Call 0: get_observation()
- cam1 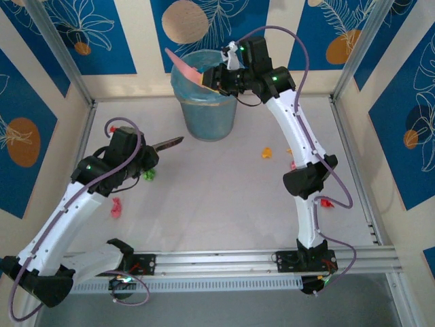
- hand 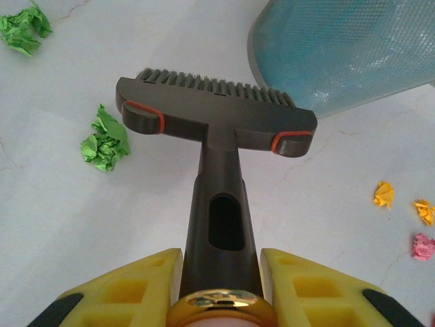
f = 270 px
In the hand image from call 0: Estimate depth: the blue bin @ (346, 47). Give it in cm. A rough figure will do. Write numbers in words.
Twenty-eight centimetres.
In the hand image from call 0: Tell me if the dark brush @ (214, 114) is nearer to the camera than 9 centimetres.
No.
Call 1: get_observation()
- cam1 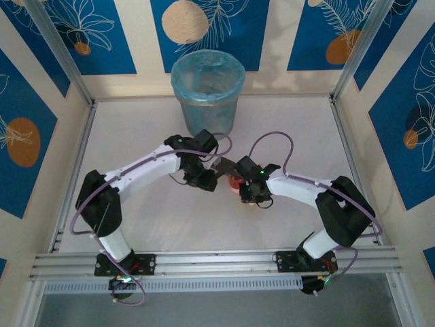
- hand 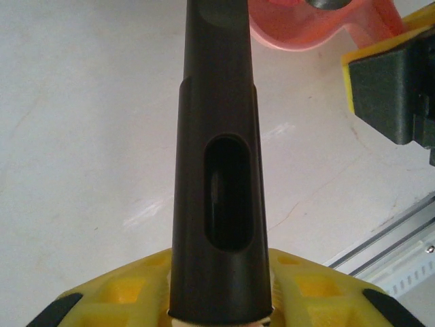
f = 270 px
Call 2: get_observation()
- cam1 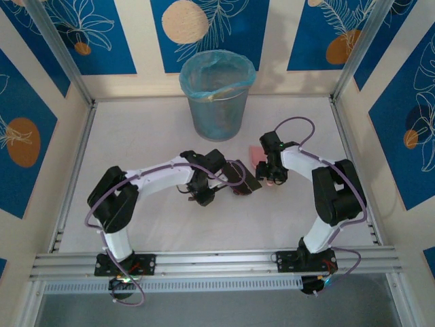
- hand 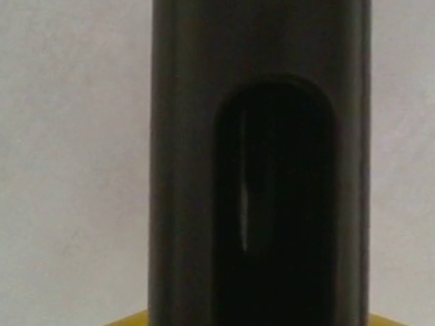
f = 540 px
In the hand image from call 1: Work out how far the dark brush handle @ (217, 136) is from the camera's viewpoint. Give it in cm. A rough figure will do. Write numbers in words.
Seven centimetres.
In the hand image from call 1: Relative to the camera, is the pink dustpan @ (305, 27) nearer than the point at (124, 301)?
No.
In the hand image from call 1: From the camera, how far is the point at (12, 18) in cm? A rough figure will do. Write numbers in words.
Fourteen centimetres.
